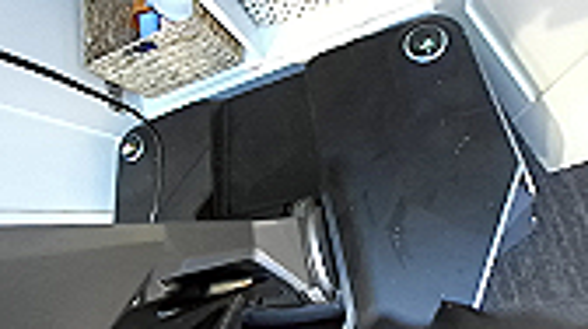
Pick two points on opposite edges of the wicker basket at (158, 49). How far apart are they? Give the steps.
Real size ≈ 36.3 cm
Endpoints: (85, 49), (243, 49)
Apparent size = 243 − 85 = 158 px
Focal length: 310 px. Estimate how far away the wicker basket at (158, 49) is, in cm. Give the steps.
Depth = focal length × real size / apparent size = 310 × 36.3 / 158 = 71.2 cm
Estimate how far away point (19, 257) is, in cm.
10.8
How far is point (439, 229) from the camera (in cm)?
36.5
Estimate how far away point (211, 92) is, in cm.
80.0
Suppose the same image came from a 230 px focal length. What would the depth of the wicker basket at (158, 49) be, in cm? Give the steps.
Depth = focal length × real size / apparent size = 230 × 36.3 / 158 = 52.8 cm
